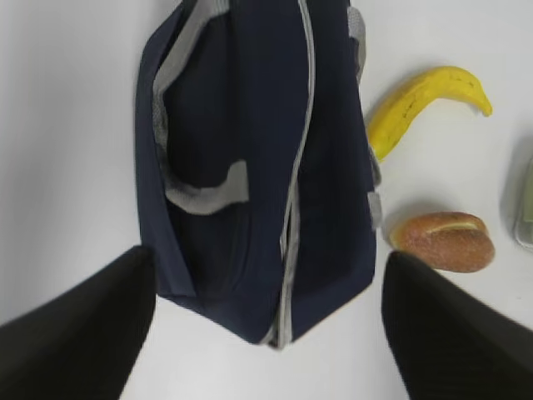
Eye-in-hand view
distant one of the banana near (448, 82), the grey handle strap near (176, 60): banana
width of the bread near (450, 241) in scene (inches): 2.4
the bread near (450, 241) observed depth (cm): 43.4
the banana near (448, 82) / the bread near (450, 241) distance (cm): 17.9
